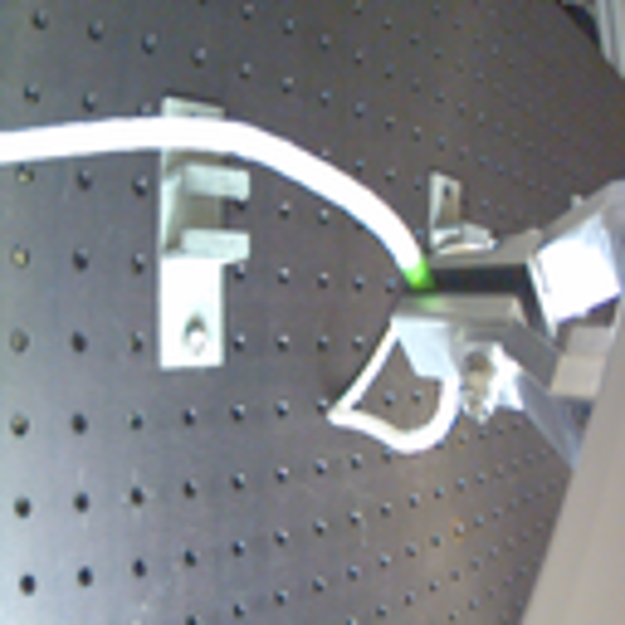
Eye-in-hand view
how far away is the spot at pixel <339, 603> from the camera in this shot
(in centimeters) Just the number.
26.6

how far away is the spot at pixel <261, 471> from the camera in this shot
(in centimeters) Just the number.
23.8

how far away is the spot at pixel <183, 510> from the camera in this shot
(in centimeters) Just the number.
21.3

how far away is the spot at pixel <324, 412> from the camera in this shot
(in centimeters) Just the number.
26.3

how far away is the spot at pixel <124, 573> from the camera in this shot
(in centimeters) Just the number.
19.6

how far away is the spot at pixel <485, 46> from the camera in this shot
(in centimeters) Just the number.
36.2

